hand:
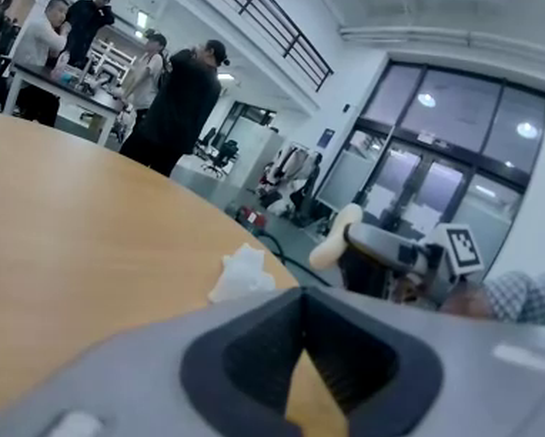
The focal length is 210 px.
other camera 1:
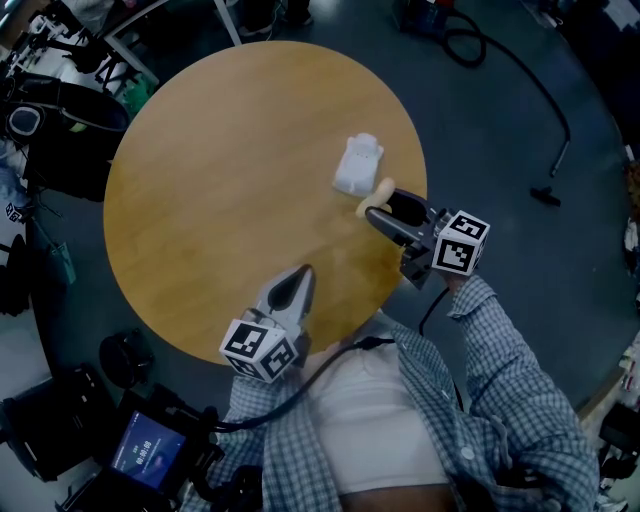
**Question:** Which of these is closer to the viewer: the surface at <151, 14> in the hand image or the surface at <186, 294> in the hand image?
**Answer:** surface at <186, 294> in the hand image

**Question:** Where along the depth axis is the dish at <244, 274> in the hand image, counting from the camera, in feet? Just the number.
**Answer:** 1.1

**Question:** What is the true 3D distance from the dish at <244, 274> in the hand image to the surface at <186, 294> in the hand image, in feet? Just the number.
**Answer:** 0.3

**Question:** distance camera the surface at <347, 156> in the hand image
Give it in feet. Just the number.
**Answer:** 11.9

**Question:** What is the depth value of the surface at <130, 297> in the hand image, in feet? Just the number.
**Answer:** 0.8

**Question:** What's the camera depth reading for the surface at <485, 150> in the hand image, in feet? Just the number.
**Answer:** 7.2

